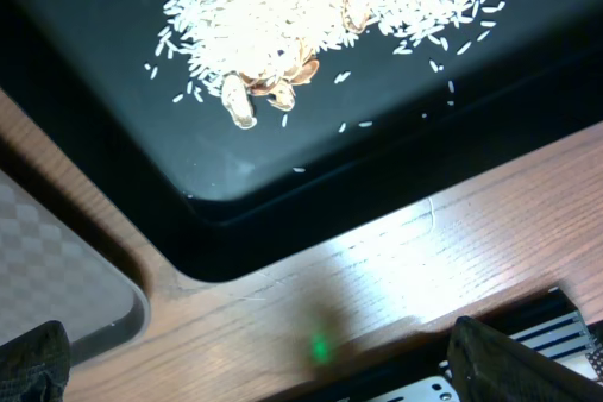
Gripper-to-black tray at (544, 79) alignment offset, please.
right 140 millimeters, up 53 millimeters
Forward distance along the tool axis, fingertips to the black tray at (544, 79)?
122 millimeters
